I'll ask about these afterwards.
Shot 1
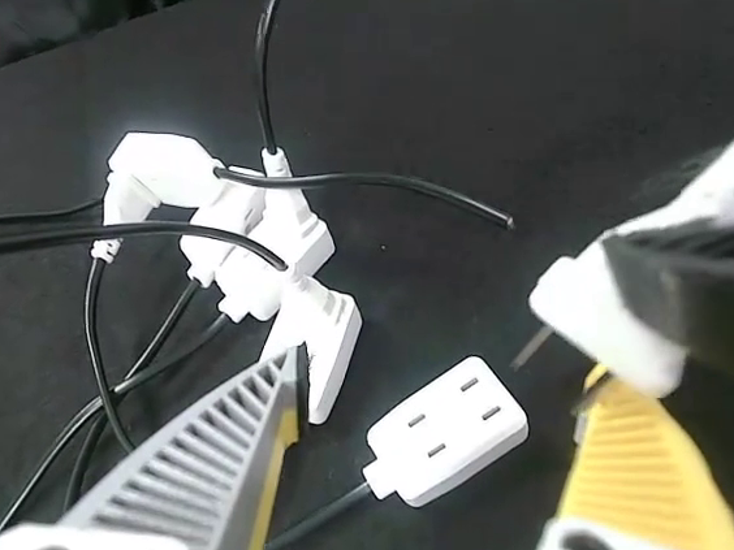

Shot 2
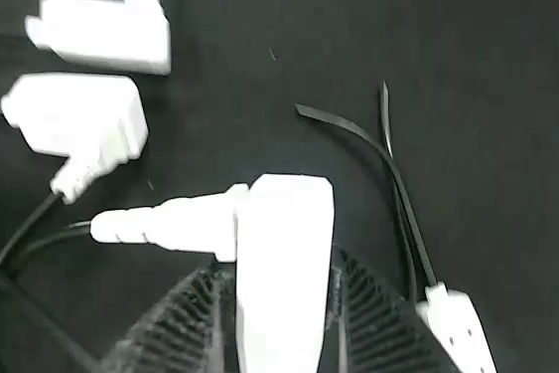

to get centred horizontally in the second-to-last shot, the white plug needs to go left.
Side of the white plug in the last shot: left.
